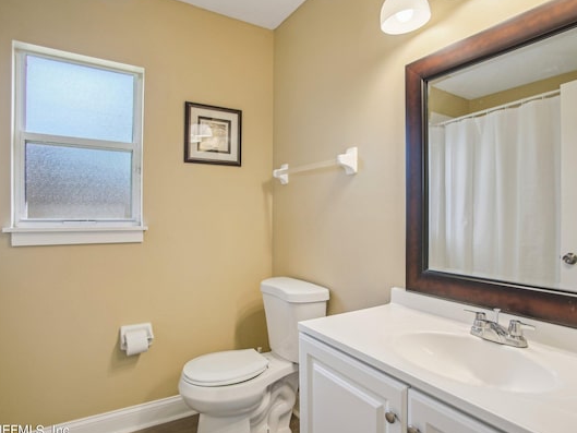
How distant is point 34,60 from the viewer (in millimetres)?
1719

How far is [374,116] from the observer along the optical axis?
148cm

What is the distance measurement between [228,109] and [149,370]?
164 cm

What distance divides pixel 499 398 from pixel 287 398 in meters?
1.35

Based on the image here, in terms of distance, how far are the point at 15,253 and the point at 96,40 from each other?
1.16m

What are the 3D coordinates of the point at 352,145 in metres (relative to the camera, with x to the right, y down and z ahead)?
(0.32, -0.35, 1.59)

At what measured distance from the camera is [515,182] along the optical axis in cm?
99

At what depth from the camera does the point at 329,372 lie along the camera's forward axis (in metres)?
1.01

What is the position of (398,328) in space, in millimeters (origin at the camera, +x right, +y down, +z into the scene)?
(361, 367, 1059)

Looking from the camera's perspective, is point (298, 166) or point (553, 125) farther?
point (298, 166)

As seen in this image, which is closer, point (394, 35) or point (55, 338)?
point (394, 35)

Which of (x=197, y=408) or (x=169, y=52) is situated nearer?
(x=197, y=408)

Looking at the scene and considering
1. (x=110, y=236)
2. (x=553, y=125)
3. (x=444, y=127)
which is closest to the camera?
(x=553, y=125)

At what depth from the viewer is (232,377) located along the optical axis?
1484 mm

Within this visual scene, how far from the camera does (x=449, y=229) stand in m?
1.18

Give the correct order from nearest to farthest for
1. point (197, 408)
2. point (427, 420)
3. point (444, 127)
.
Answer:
point (427, 420), point (444, 127), point (197, 408)

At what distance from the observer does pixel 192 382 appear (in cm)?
147

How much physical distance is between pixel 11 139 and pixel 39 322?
900 millimetres

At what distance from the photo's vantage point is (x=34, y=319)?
1646mm

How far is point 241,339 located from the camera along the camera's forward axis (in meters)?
2.18

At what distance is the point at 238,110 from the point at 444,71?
135 cm

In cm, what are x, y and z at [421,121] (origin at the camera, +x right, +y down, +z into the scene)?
(51, -36, 125)

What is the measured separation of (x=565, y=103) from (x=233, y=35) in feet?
6.25
